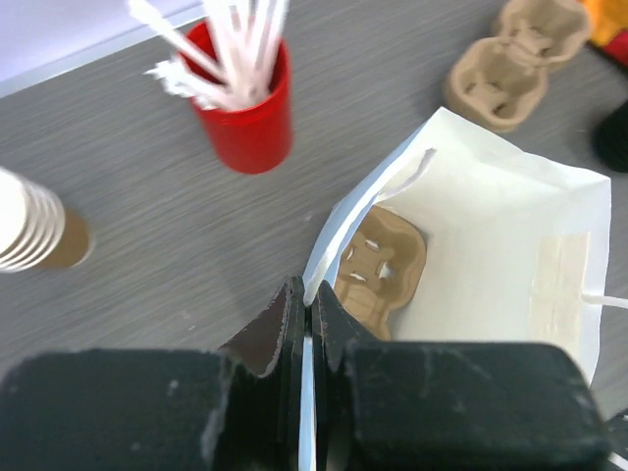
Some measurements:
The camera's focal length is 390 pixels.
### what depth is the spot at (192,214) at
18.9in

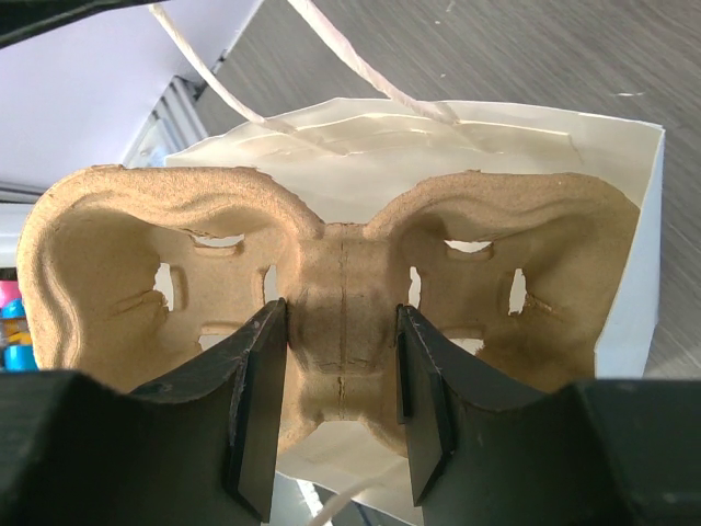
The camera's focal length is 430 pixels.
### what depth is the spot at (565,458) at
1.5in

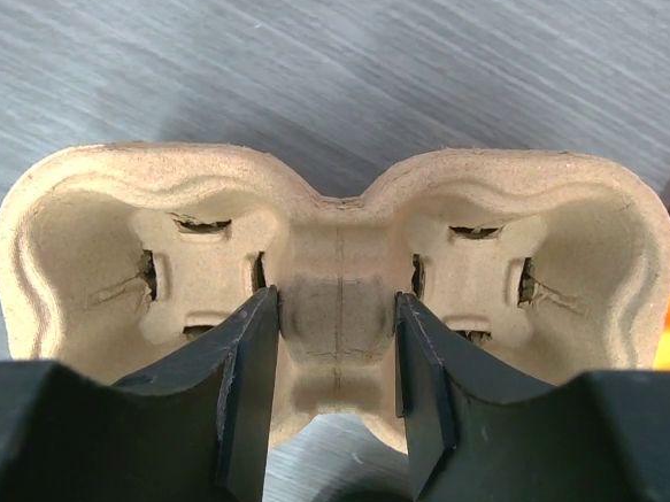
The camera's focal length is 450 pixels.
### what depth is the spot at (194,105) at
8.4in

